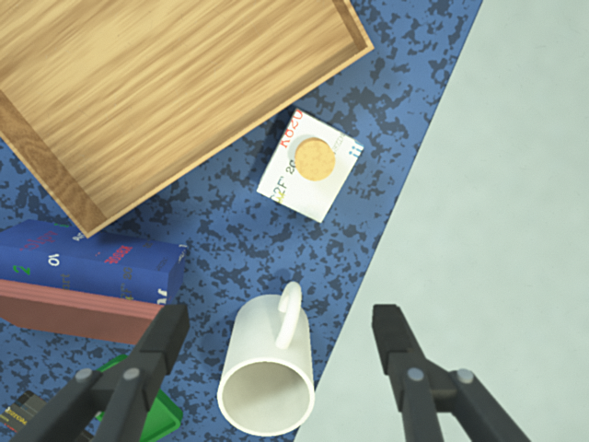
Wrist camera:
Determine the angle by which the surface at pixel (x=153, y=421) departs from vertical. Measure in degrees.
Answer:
90 degrees
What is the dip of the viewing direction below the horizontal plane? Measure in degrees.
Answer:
72 degrees
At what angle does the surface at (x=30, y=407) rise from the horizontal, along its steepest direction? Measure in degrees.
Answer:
0 degrees
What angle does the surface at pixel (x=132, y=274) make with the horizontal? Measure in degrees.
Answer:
0 degrees
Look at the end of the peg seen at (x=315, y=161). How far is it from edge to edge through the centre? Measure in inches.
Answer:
1.1 inches
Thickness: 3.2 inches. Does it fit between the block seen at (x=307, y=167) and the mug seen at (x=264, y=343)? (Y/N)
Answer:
N
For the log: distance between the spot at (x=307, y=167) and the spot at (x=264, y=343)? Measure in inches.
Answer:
5.3 inches
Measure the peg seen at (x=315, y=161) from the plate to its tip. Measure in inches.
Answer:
0.8 inches
